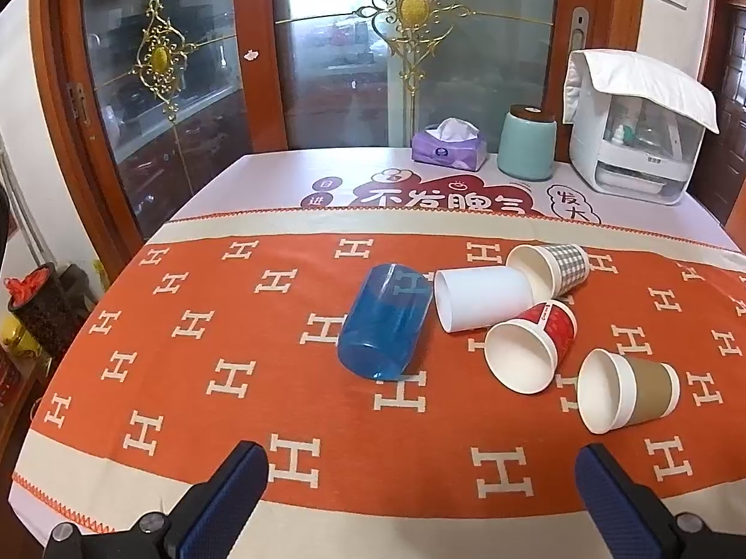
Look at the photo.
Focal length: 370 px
Swinging the camera right or left: which one points it more at the teal canister?
Answer:
right
Which of the white cup located at [474, 298] or the brown-sleeved paper cup located at [621, 390] leaves more empty space between itself and the top of the image?
Answer:
the brown-sleeved paper cup
If a sensor reports each object's distance from the lens in meters, which reading would be higher, the teal canister or the white cup located at [474, 298]?
Answer:
the teal canister
Is the claim 'the teal canister is not on the left side of the photo' correct?
Answer:
yes
Approaching the white cup located at [474, 298] to sweep it apart from the brown-sleeved paper cup located at [621, 390]: come at it from the right or left, in camera terms?
Answer:
right
If the photo is revealed on screen with a downward wipe, which of the teal canister or the white cup located at [474, 298] shows up first?
Answer:
the teal canister
